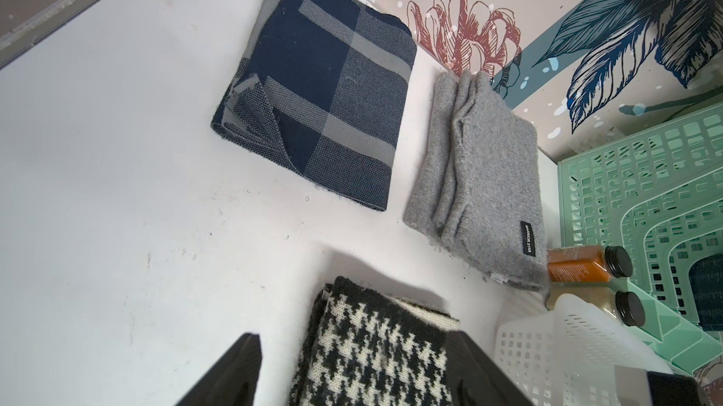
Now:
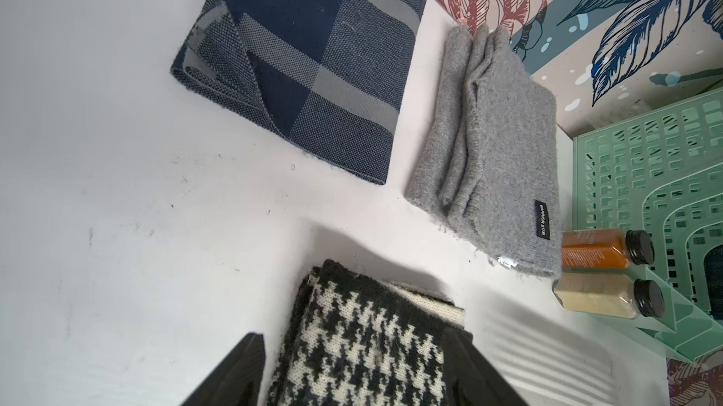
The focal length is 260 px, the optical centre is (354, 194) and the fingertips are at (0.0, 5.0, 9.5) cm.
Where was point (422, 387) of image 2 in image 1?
[423, 389]
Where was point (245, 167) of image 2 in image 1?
[269, 200]
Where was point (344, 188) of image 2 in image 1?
[351, 215]
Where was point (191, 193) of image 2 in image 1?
[226, 223]
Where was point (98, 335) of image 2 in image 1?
[153, 342]
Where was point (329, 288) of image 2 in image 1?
[340, 300]
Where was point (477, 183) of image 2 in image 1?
[466, 207]
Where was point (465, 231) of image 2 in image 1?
[458, 250]
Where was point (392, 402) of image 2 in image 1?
[397, 401]
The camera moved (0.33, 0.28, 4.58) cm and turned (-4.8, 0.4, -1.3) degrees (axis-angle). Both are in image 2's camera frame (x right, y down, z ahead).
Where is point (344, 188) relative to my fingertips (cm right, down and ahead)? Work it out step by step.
In image 1: (351, 215)
Lens distortion: small
Corrected for the turn = (351, 215) rotated by (4.8, -0.4, 1.3) degrees = (349, 193)
Shift in x = 349 - 344 = 5 px, too small to triangulate
Depth ≈ 27.6 cm
Right of the camera = (x - centre x) × depth / focal length = (344 - 354) × 27.6 / 260 = -1.1 cm
Down from the camera = (y - centre y) × depth / focal length = (188 - 194) × 27.6 / 260 = -0.6 cm
From the fingertips = (right, down, depth) - fingertips = (-1.1, -0.6, 27.6) - (0.0, 5.0, 9.5) = (-1.1, -5.6, 18.1) cm
Would the fingertips close on that exact spot? no
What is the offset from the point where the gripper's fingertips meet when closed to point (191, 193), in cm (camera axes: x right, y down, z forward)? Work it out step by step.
In image 1: (226, 223)
Lens distortion: small
Corrected for the turn = (226, 223) rotated by (4.8, -0.4, 1.3) degrees = (224, 198)
Shift in x = 224 - 191 = 33 px
Pixels from centre = 224 - 354 = -130 px
Depth = (focal length × move right - pixels from centre × move ahead) / shift = (260 × 0.33 - (-130) × 4.58) / 33 = (85.8 - (-595.4)) / 33 = 681.2 / 33 = 20.6 cm
Right of the camera = (x - centre x) × depth / focal length = (191 - 354) × 20.6 / 260 = -12.9 cm
Down from the camera = (y - centre y) × depth / focal length = (193 - 194) × 20.6 / 260 = -0.1 cm
From the fingertips = (right, down, depth) - fingertips = (-12.9, -0.1, 20.6) - (0.0, 5.0, 9.5) = (-12.9, -5.1, 11.1) cm
Would the fingertips close on that exact spot? no
